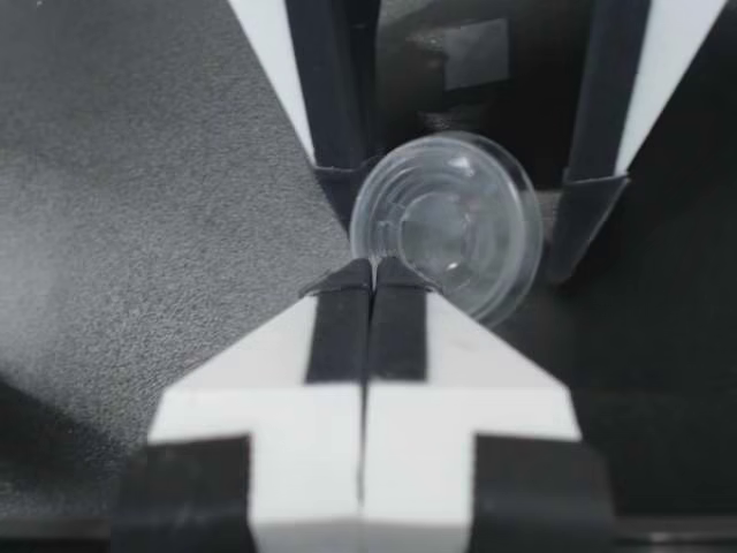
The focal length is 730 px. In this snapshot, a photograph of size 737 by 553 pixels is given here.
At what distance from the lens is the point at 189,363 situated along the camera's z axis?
21.4cm

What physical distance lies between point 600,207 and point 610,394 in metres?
0.052

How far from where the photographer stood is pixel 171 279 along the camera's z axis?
0.227 metres

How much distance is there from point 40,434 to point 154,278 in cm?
5.9

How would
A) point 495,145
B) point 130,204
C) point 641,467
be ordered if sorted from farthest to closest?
point 130,204
point 495,145
point 641,467

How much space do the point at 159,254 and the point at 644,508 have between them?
0.515 feet

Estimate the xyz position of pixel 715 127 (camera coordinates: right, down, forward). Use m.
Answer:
(0.089, -0.040, 0.185)

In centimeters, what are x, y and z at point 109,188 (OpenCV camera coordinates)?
(-8.7, -3.4, 25.1)

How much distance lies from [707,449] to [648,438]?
0.012m

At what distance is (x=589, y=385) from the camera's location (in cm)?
17.3

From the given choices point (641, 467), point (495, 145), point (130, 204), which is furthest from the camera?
point (130, 204)

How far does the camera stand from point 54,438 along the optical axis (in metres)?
0.222

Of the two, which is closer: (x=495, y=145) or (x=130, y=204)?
(x=495, y=145)

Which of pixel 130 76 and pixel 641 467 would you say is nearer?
pixel 641 467

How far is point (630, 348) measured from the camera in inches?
6.82

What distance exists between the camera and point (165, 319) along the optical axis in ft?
0.731

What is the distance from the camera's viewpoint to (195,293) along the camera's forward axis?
0.730 ft

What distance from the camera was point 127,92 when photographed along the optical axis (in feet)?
0.869

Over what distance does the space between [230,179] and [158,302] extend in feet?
0.148

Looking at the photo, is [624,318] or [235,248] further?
[235,248]

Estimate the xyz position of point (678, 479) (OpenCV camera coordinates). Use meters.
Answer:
(0.069, 0.042, 0.160)

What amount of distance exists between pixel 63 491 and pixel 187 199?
0.096 metres

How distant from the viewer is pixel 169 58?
0.263 meters
